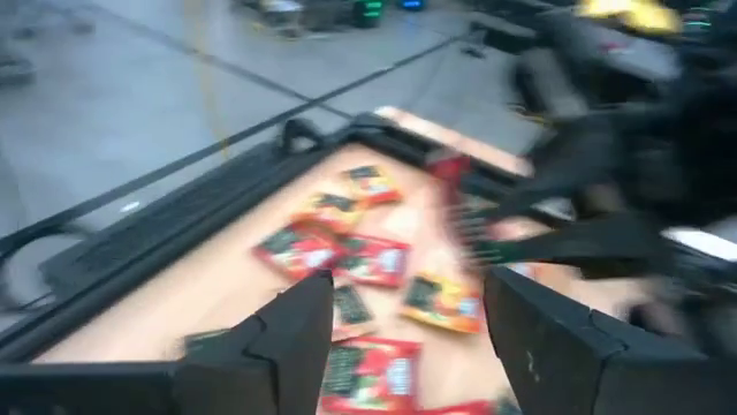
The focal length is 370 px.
1. Is the red strawberry sachet at (370,385) left or right of the robot hand?
A. right
B. left
B
2. by how far is the red strawberry sachet at (370,385) above or below the gripper axis in the wrist cam image
A. down: 0.17 meters
B. up: 0.17 meters
A
